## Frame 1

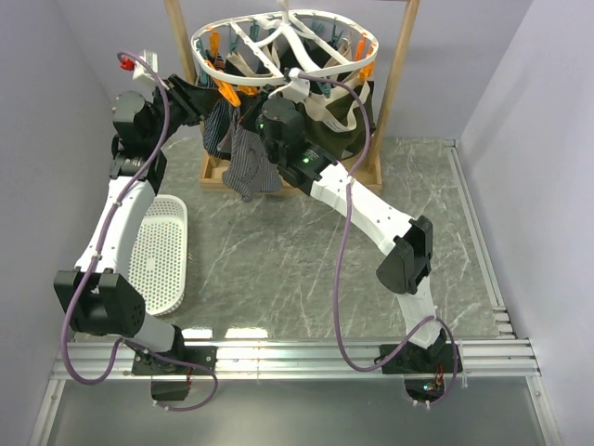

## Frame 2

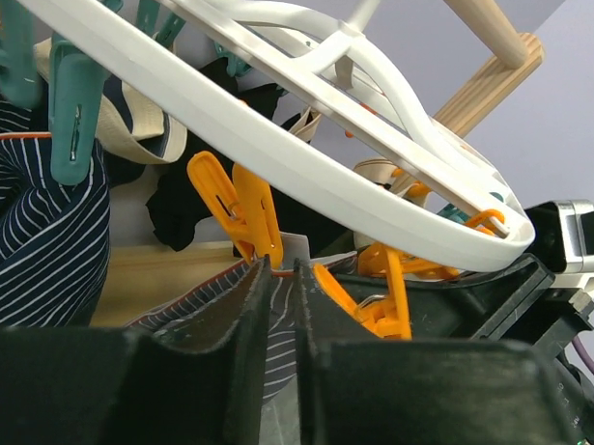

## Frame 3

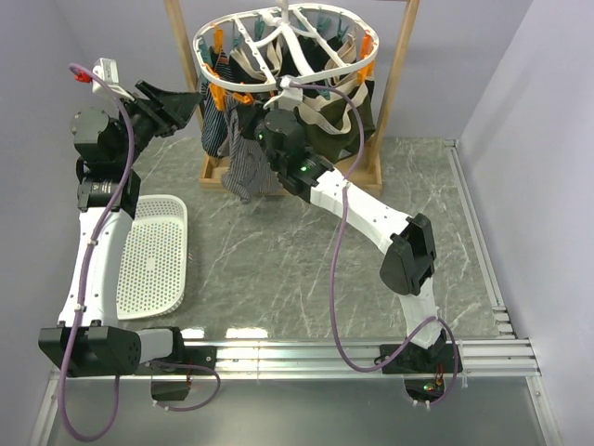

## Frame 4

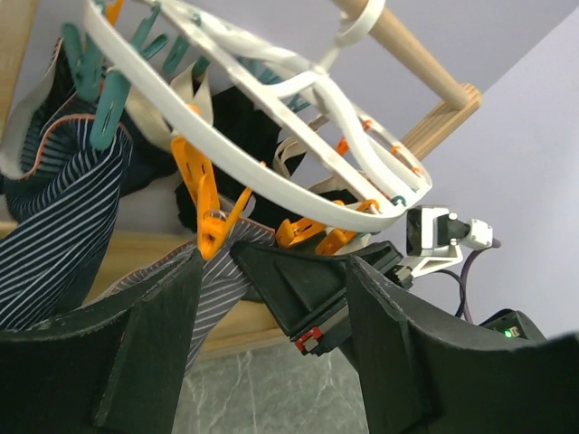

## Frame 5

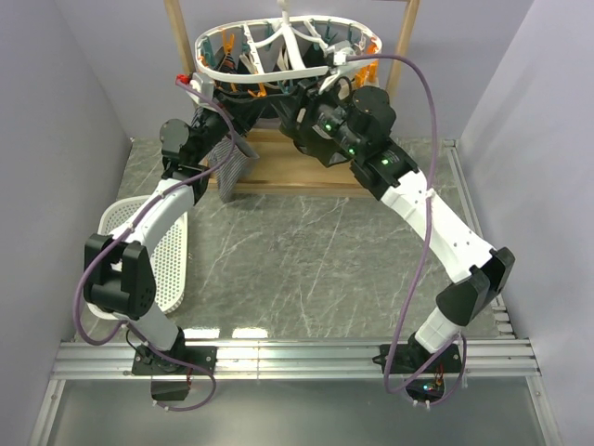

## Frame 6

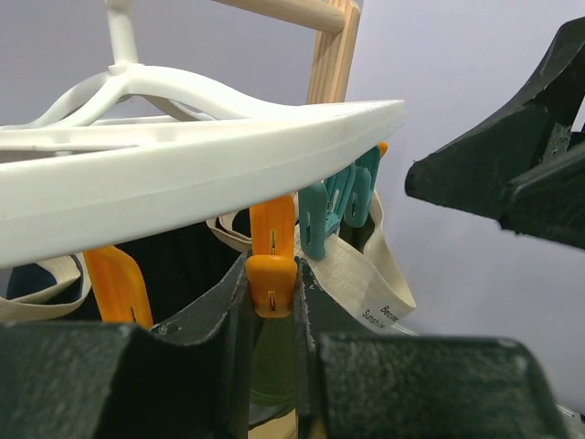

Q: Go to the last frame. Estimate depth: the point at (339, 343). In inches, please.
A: 1.3
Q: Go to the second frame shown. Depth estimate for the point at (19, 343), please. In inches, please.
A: 1.3
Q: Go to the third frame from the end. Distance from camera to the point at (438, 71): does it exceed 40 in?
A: No.
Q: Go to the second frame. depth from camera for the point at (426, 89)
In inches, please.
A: 26.1
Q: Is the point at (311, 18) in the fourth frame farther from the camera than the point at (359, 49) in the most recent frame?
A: No.
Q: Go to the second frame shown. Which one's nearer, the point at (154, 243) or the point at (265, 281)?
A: point at (265, 281)
